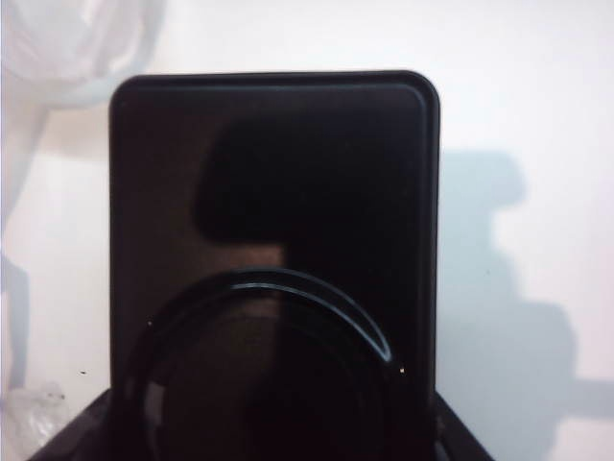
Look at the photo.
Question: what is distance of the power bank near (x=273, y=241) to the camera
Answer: The camera is 8.4 cm from the power bank near (x=273, y=241).

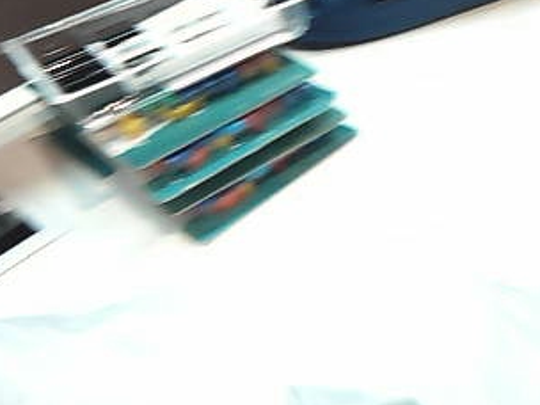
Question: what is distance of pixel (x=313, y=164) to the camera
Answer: The camera is 49.9 cm from pixel (x=313, y=164).

